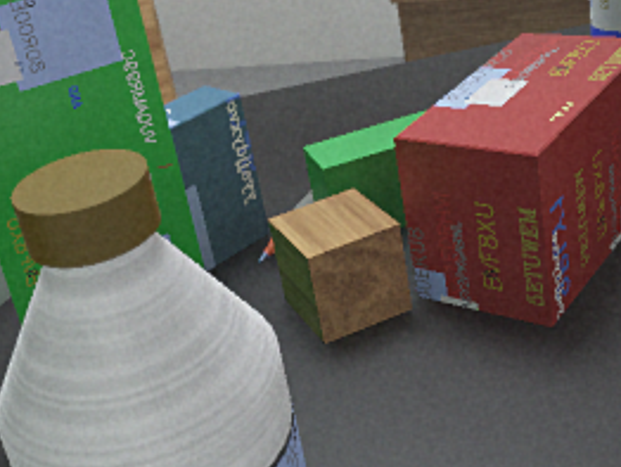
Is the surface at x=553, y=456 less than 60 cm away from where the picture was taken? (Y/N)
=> Y
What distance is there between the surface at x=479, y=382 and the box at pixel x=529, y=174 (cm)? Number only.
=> 8.2
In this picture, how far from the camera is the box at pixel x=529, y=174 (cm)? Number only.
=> 40.1
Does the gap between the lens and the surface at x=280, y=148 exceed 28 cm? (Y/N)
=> Y
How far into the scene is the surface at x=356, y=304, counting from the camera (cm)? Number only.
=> 44.8
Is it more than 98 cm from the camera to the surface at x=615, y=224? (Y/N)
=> N
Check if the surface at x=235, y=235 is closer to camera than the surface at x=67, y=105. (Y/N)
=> N
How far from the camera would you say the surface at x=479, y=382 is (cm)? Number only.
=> 41.1
